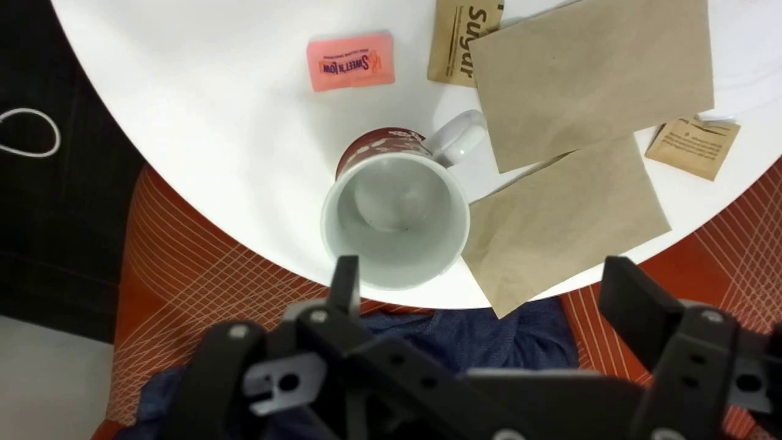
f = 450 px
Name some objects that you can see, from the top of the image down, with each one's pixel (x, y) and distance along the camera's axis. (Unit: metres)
1. brown sugar packet: [458, 22]; 0.322 m
2. pink sweetener packet: [364, 60]; 0.328 m
3. brown paper napkin: [583, 73]; 0.342 m
4. brown sugar packet: [697, 147]; 0.370 m
5. white and red mug: [394, 203]; 0.375 m
6. brown paper napkin: [561, 220]; 0.393 m
7. orange patterned chair: [182, 275]; 0.689 m
8. dark blue cloth: [537, 335]; 0.718 m

